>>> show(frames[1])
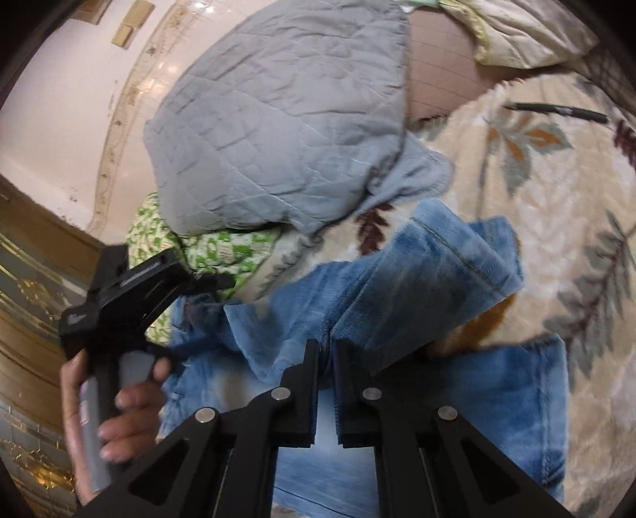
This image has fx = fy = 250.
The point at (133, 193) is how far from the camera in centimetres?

76.3

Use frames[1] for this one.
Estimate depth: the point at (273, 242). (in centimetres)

40.9

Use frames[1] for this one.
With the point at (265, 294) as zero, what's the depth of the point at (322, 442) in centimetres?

-19.7

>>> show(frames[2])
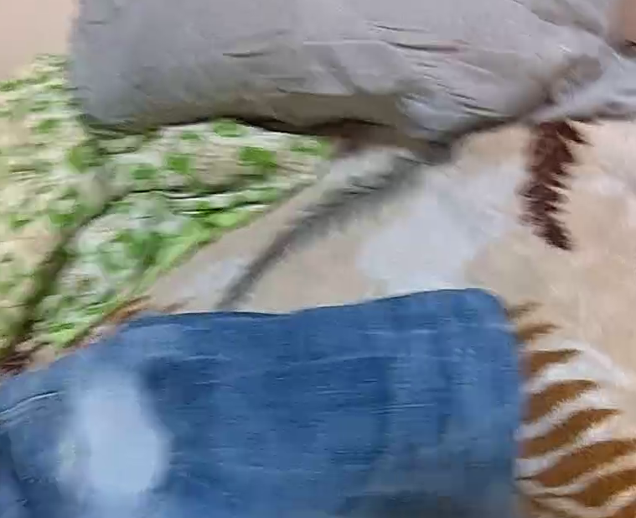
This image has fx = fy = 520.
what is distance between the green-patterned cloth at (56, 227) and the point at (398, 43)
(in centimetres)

35.1

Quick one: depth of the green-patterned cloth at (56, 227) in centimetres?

46.6

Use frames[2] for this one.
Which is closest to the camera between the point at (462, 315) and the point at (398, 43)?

point at (462, 315)

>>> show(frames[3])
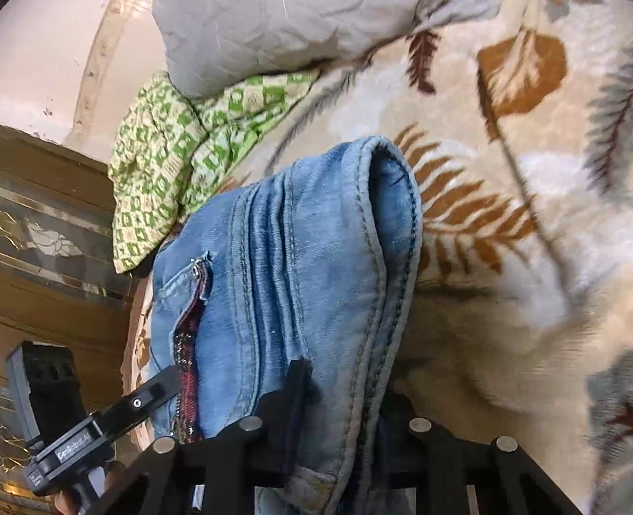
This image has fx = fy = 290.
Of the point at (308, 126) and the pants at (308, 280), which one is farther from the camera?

point at (308, 126)

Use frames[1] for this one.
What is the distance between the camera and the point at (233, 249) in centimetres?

41.8

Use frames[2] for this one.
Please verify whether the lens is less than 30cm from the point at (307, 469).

Yes

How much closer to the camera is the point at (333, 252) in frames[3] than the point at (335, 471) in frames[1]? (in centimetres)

4.4

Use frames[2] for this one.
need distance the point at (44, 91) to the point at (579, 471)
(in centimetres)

63.9

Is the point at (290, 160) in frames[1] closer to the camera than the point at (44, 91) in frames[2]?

Yes

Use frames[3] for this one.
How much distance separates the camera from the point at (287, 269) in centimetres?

11.9

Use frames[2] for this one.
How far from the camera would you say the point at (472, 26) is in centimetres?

31.7

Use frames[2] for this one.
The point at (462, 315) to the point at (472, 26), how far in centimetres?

22.2

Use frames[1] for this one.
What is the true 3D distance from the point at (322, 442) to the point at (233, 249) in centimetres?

35.1

